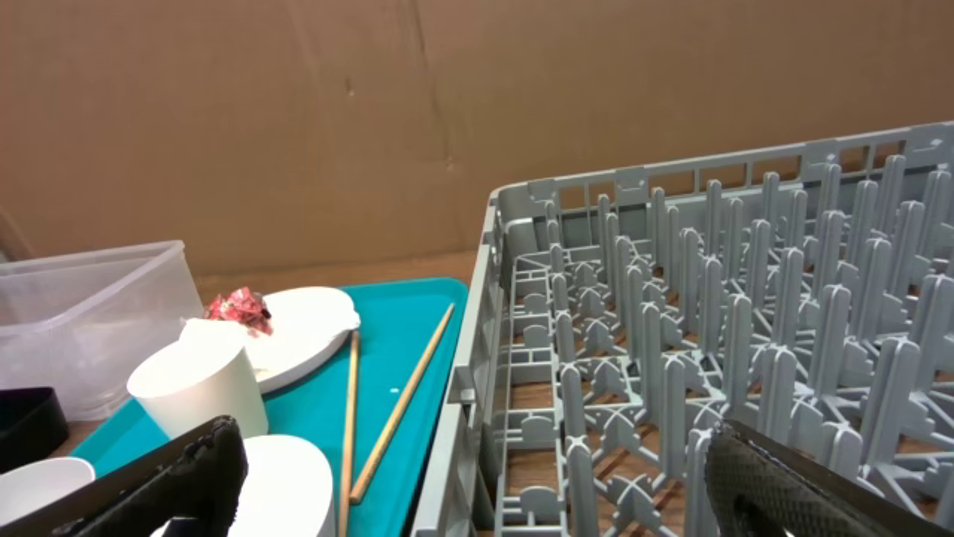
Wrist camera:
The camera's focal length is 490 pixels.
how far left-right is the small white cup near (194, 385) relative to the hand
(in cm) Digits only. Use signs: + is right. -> -18.2
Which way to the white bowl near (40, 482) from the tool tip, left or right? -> left
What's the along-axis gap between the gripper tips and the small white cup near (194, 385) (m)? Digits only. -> 0.179
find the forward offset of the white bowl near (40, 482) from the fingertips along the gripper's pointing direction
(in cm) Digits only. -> 16.4
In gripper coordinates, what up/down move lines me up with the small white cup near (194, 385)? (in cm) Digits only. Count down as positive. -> 12.9
